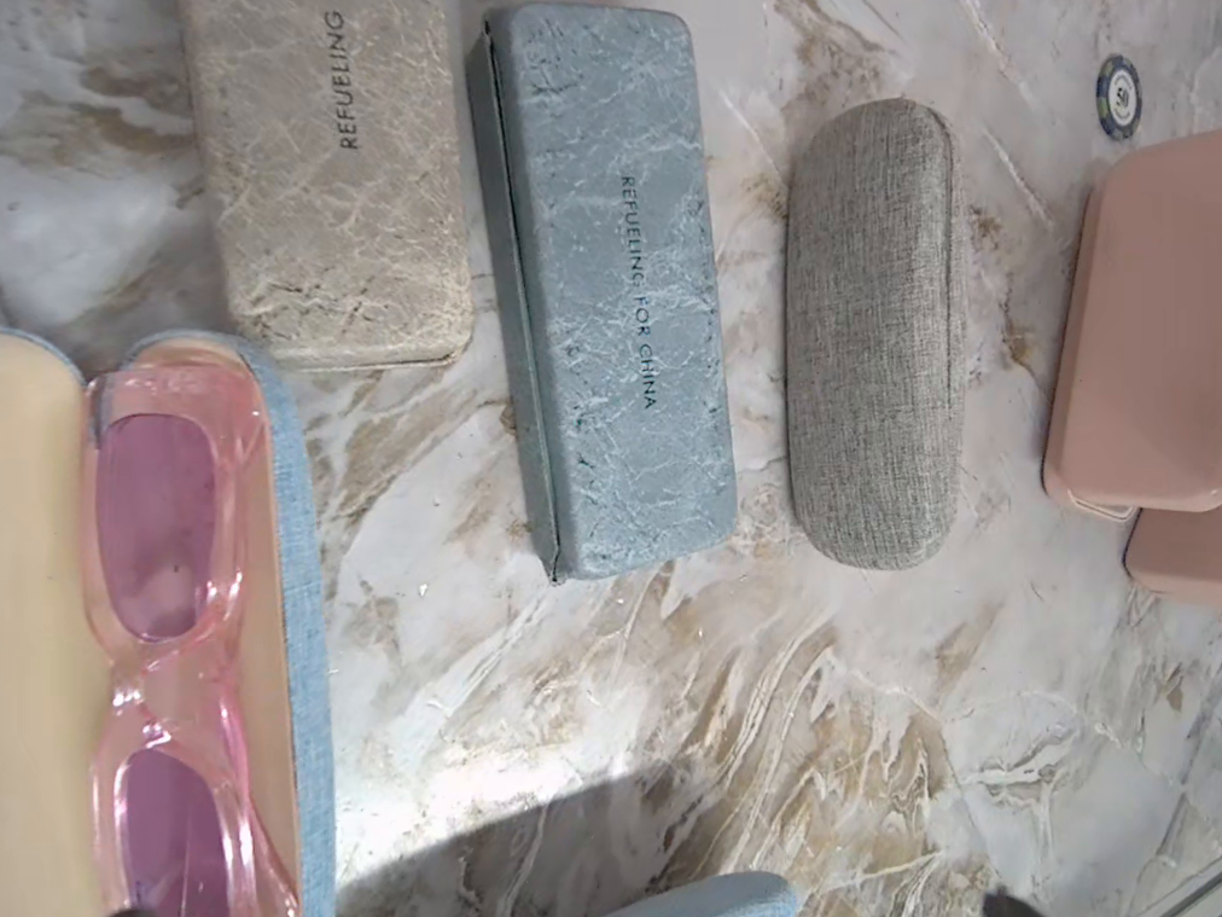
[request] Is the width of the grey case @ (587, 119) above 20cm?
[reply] no
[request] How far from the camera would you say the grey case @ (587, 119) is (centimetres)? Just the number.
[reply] 23.6
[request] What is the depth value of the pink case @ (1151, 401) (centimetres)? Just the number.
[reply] 36.6
